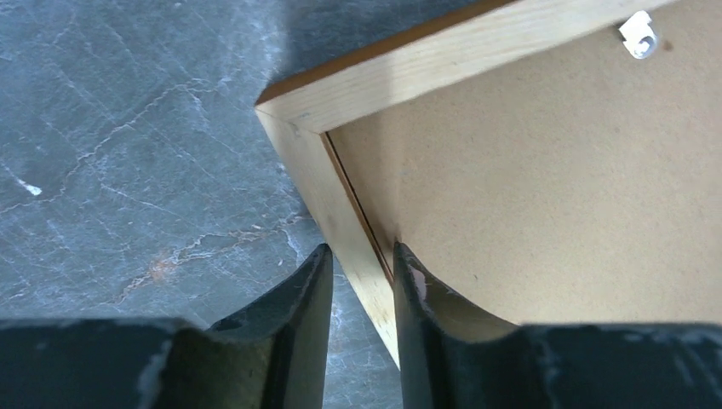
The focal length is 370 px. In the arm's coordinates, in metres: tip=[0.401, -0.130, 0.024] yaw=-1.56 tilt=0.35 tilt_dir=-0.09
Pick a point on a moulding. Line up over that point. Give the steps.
Moulding: at (443, 64)
Going straight down, the gripper lands at: (362, 251)
Gap right in the image ≈ 0.023 m
Gap up in the image ≈ 0.074 m
Image right, in the arm's axes = (cos(yaw), sin(yaw)) = (cos(-1.56), sin(-1.56)) = (0.011, -1.000)
Image up, in the arm's axes = (-sin(yaw), cos(yaw)) = (1.000, 0.011)
Move = gap right × image right + gap up × image up = 0.023 × (0.011, -1.000) + 0.074 × (1.000, 0.011) = (0.074, -0.022) m
New position = tip + move = (0.401, -0.130) + (0.074, -0.022) = (0.475, -0.152) m
Distance to move = √(0.074² + (-0.022)²) = 0.077 m
Lined up before the move (within 0.02 m)? 0.077 ≥ 0.02, so no
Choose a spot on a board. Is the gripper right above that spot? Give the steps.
Board: at (553, 188)
Going straight down, the gripper lands at: (362, 251)
Gap right in the image ≈ 0.074 m
Gap up in the image ≈ 0.025 m
Image right, in the arm's axes = (cos(yaw), sin(yaw)) = (cos(-1.56), sin(-1.56)) = (0.011, -1.000)
Image up, in the arm's axes = (-sin(yaw), cos(yaw)) = (1.000, 0.011)
Move = gap right × image right + gap up × image up = 0.074 × (0.011, -1.000) + 0.025 × (1.000, 0.011) = (0.026, -0.074) m
New position = tip + move = (0.401, -0.130) + (0.026, -0.074) = (0.427, -0.204) m
Distance to move = √(0.026² + (-0.074)²) = 0.078 m
Lined up (within 0.02 m)? 0.078 ≥ 0.02, so no
